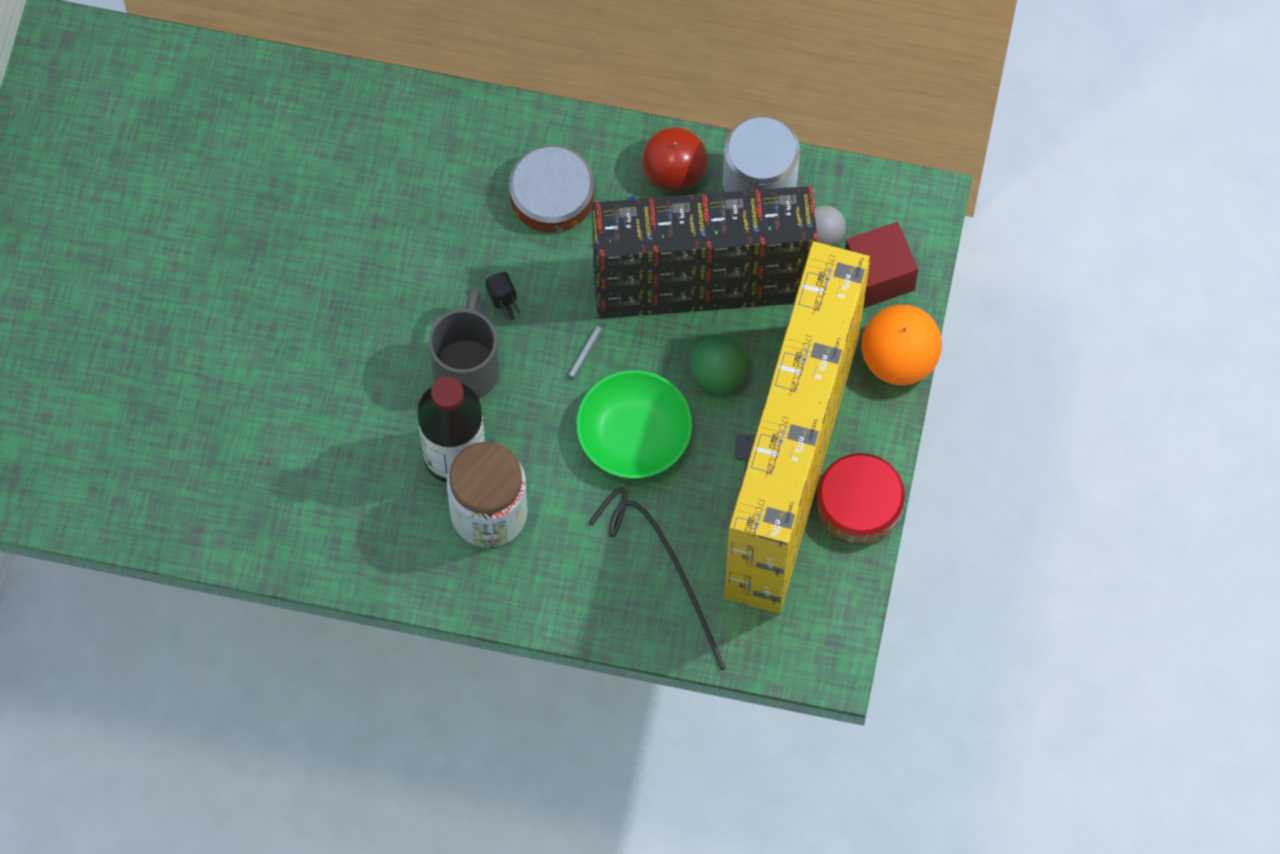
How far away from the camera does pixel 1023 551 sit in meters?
4.570

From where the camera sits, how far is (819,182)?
4.036 metres

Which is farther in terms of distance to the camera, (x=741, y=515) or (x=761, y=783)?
(x=761, y=783)

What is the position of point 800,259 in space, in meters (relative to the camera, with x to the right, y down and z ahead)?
(0.156, -0.163, 3.883)

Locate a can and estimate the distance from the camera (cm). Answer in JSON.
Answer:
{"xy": [860, 498], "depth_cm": 387.9}

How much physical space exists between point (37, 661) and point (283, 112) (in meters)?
0.808

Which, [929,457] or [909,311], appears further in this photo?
[929,457]

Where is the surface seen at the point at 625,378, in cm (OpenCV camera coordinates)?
(-1.4, -4.8, 393.9)

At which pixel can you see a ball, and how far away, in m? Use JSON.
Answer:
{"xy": [719, 363], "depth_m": 3.907}

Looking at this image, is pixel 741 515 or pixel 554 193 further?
pixel 554 193

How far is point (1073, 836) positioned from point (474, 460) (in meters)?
0.998

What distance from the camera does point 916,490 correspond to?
459.6 centimetres

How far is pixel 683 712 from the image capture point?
450.1 centimetres

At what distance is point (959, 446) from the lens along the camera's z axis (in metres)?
4.615

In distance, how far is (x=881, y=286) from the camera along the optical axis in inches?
155.47

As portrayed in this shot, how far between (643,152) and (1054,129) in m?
0.901

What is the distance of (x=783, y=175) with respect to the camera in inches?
154.35

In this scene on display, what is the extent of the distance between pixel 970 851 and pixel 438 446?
3.115 feet

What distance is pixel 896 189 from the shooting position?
13.233 feet
